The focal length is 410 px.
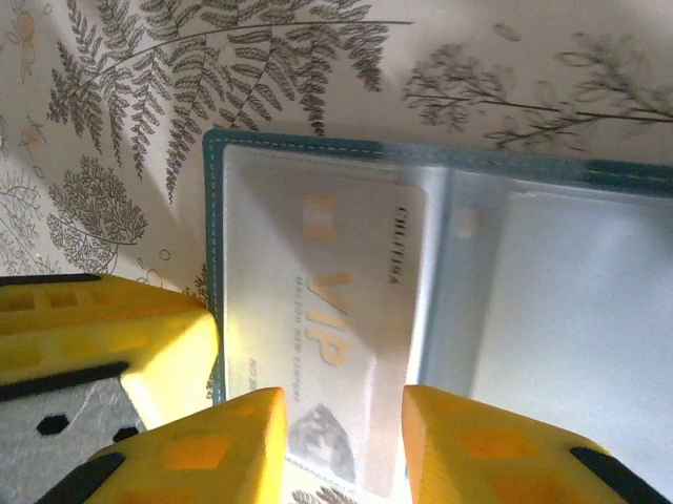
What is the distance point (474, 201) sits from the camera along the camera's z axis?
0.084 metres

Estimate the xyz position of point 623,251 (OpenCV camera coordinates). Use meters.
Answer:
(0.051, 0.000, 0.073)

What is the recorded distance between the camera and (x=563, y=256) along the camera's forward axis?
0.078m

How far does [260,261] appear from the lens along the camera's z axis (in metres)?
0.115

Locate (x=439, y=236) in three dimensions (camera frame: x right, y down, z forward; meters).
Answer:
(0.022, -0.003, 0.089)

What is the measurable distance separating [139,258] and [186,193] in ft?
0.136

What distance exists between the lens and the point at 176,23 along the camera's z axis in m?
0.128

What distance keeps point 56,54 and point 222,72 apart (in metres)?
0.092

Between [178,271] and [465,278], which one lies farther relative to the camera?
[178,271]

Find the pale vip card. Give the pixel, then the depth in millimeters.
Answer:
(337, 327), 107 millimeters

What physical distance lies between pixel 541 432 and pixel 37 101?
0.724ft

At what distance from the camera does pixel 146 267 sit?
0.161m

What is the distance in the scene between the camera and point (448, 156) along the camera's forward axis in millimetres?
89

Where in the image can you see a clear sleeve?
(547, 316)

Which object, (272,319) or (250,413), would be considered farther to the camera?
(272,319)

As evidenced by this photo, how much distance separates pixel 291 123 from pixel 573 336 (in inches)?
3.39

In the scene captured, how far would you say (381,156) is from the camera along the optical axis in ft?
0.311

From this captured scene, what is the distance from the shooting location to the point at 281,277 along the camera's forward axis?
0.113m

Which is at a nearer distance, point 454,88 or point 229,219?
point 454,88
